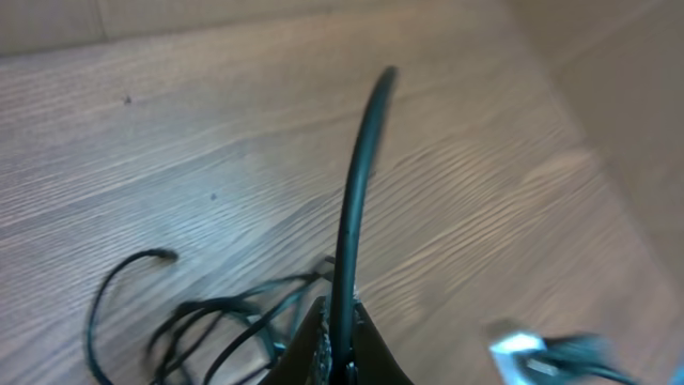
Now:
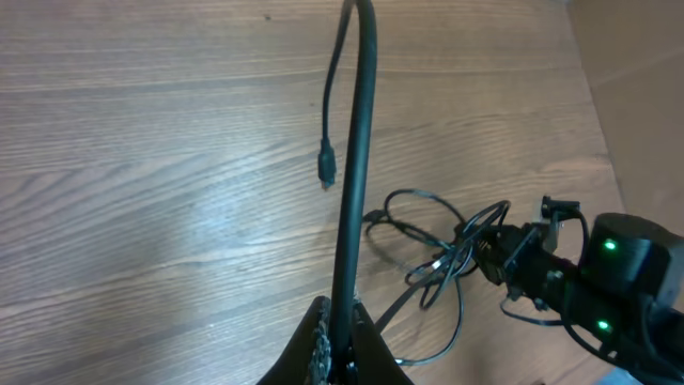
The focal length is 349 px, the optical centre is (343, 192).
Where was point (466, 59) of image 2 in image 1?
[401, 80]
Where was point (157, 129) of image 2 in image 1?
out of view
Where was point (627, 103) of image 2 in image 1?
[593, 81]
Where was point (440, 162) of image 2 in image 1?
[399, 215]
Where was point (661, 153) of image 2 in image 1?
[644, 130]
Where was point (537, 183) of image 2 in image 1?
[518, 201]
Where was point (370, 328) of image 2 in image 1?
on the gripper
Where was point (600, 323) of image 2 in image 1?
moved
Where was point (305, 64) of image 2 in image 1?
[192, 147]
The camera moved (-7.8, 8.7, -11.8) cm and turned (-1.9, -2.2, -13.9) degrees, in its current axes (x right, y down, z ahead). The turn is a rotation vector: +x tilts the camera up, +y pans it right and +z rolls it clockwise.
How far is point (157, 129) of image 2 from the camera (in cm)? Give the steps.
In image 1: out of view, so can't triangulate
Estimated depth ≈ 41.1 cm
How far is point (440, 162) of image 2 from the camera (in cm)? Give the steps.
In image 1: (399, 215)
Lens distortion: small
With the camera's turn undone = (399, 215) rotated by (1.9, 2.2, 13.9) degrees = (407, 218)
Shift in y = 218 − 162 = 56 px
Pixels from centre = 218 − 192 = 26 px
Depth = (focal length × move down − pixels from centre × move ahead) ÷ shift = (349 × 8.7 − 26 × (-11.8)) ÷ 56 = (3036.3 − (-306.8)) ÷ 56 = 3343.1 ÷ 56 = 59.7 cm
